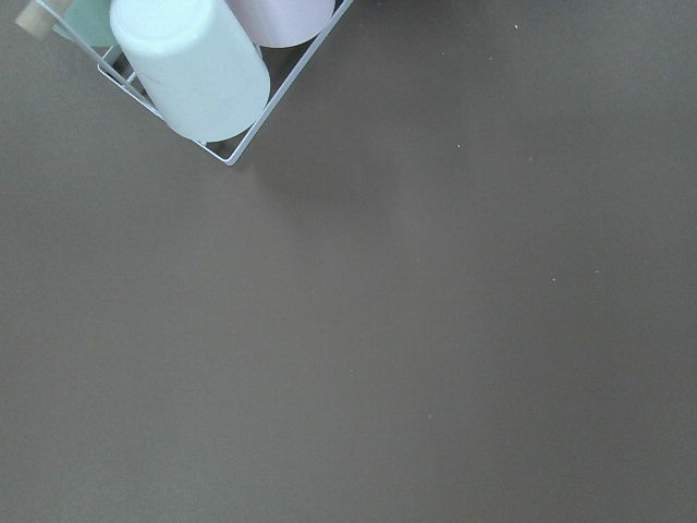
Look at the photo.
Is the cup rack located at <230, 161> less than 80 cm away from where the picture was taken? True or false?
True.
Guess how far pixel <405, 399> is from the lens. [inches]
16.1 in.
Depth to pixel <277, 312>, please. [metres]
0.409 m.
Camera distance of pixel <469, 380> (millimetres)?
409 mm.
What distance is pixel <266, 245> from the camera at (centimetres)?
40.9 cm.
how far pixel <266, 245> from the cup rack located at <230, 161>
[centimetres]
7.3 cm.
